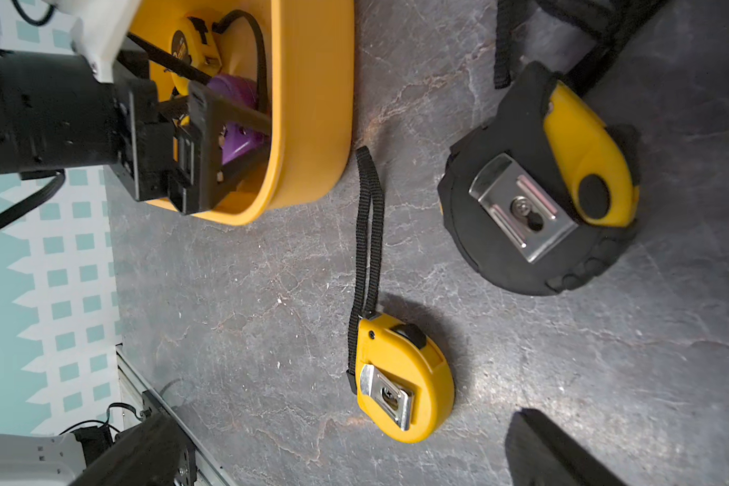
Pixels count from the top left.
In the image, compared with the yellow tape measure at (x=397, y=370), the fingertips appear lower.
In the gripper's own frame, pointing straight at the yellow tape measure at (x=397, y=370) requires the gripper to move down.
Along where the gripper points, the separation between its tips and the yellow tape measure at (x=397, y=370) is 7.3 cm.
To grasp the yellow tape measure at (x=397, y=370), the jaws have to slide right.
